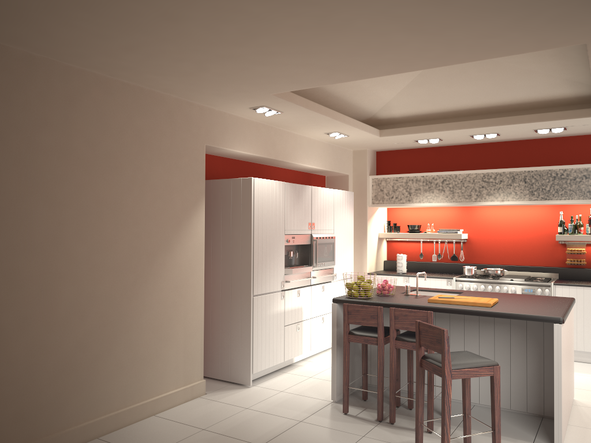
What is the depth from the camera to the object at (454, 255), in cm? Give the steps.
Opposite edges: (453, 241), (457, 260)
True size across the view ≈ 32.1 cm
Apparent size = √((457 - 453)² + (260 - 241)²) = 19 px
Focal length ≈ 510 px
Distance = focal length · true size / apparent size = 510 · 32.1 / 19 = 861.6 cm
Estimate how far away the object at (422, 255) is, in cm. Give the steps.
Opposite edges: (434, 240), (434, 261)
True size across the view ≈ 34.5 cm
Apparent size = 261 - 240 = 21 px
Distance = focal length · true size / apparent size = 510 · 34.5 / 21 = 837.9 cm
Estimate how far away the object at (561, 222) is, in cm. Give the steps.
Opposite edges: (561, 211), (561, 234)
True size across the view ≈ 33.0 cm
Apparent size = 234 - 211 = 23 px
Distance = focal length · true size / apparent size = 510 · 33.0 / 23 = 731.7 cm
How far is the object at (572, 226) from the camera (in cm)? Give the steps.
Opposite edges: (572, 216), (572, 234)
True size across the view ≈ 25.5 cm
Apparent size = 234 - 216 = 18 px
Distance = focal length · true size / apparent size = 510 · 25.5 / 18 = 722.5 cm
